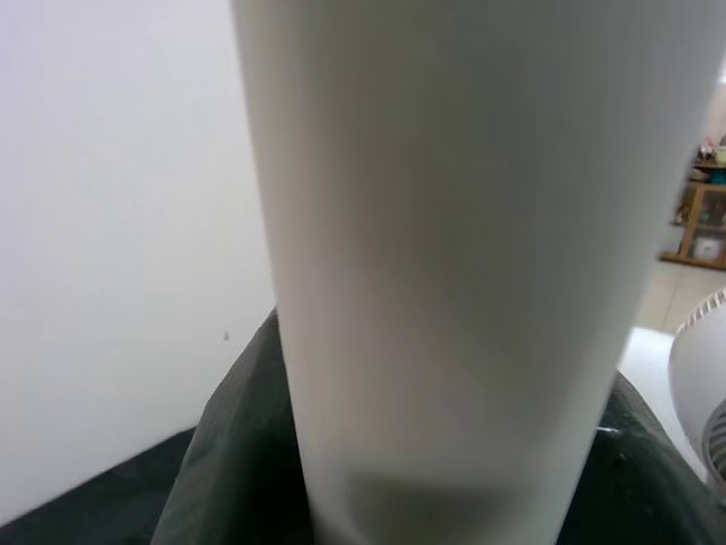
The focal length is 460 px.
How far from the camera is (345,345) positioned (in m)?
0.06

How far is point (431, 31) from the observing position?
42 millimetres

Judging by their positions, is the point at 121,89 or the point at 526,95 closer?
the point at 526,95

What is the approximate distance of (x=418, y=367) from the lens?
0.183 ft

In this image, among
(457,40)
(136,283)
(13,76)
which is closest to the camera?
(457,40)

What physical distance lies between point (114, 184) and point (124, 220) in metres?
0.03

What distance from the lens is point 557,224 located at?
1.89 inches

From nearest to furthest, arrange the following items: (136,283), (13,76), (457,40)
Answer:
(457,40) → (13,76) → (136,283)

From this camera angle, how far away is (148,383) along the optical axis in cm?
47.1

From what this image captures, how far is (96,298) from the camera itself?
409mm

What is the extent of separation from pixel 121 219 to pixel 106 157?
0.06 meters

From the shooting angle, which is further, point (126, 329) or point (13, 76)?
point (126, 329)

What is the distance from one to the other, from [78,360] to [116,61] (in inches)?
10.14

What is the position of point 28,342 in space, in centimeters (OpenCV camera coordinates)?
(-27.5, 5.6, 37.2)

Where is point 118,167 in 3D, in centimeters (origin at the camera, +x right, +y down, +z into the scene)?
(-21.5, -9.1, 39.6)

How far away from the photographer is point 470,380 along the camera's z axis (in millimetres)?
56

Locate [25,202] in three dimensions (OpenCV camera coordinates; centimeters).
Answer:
(-26.0, -5.4, 34.8)

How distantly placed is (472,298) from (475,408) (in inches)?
0.60

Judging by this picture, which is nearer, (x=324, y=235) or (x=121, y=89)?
(x=324, y=235)

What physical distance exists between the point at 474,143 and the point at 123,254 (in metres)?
0.44

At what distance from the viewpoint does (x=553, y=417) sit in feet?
0.20

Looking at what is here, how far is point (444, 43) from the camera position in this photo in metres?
0.04

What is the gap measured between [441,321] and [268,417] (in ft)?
0.09
